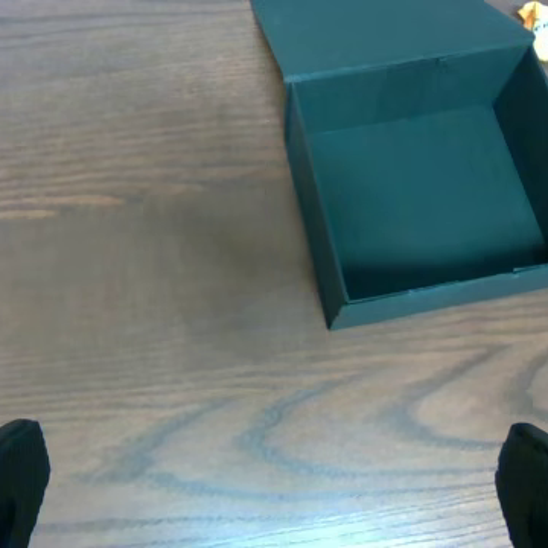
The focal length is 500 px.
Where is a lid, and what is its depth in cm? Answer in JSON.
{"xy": [331, 35], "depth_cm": 41.1}
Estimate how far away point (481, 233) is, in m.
0.417
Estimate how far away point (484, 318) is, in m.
0.397
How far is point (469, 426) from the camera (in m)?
0.372
